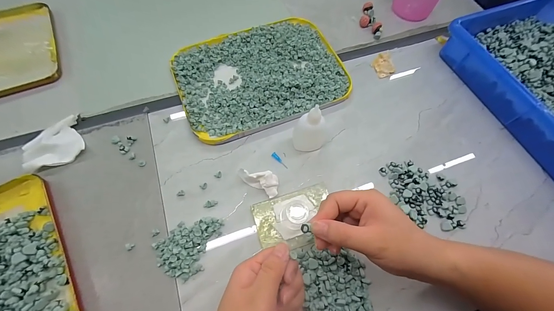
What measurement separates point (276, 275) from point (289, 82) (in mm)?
280

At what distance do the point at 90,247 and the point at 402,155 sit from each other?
0.436 metres

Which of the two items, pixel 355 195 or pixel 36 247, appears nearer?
pixel 355 195

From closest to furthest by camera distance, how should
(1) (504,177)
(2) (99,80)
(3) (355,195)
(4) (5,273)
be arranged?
(3) (355,195), (4) (5,273), (1) (504,177), (2) (99,80)

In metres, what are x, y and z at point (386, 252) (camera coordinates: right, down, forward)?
(0.092, 0.082, 0.200)

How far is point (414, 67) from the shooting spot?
0.425m

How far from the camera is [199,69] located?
1.323 feet

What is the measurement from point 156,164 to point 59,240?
141 mm

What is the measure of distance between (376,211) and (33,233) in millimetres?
398

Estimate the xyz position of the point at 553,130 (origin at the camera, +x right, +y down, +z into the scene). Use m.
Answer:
(0.373, -0.034, 0.319)

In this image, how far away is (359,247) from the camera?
0.203 m

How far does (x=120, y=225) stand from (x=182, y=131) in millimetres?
152

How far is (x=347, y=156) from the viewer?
13.98 inches

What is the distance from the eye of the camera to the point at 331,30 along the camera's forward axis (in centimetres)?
46.7

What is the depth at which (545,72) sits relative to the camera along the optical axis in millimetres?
396

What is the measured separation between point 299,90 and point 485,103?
12.29 inches

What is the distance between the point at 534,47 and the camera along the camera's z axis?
40.1 centimetres

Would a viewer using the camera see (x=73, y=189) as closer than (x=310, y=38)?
Yes

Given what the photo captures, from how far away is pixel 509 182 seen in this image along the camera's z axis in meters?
0.339

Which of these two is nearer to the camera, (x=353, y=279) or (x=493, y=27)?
(x=353, y=279)

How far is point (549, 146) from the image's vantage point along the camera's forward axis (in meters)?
0.332

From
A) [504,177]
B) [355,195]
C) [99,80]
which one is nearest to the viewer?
[355,195]

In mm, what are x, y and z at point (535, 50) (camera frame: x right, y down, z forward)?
(432, -175, 397)
